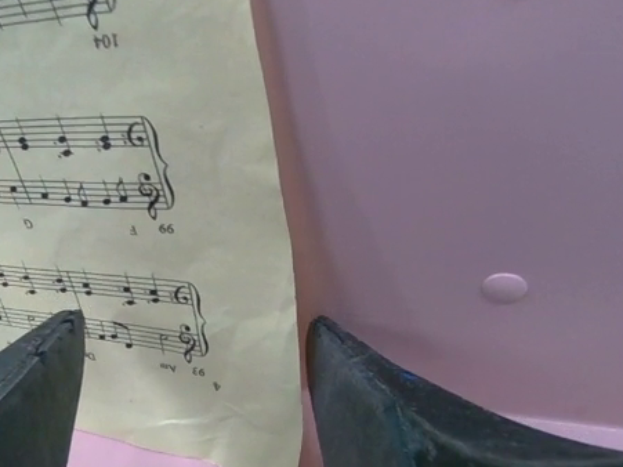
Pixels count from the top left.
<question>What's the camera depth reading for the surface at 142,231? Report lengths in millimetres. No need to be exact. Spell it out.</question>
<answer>One hundred twenty-eight millimetres</answer>
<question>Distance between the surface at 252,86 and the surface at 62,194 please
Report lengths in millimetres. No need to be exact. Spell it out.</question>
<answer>Fifty-three millimetres</answer>
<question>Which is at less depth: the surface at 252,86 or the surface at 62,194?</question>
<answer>The surface at 252,86</answer>
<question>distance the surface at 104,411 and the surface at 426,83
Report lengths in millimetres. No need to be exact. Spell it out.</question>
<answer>One hundred twenty-six millimetres</answer>
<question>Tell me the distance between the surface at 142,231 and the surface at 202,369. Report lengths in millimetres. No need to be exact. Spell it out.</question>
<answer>Forty millimetres</answer>
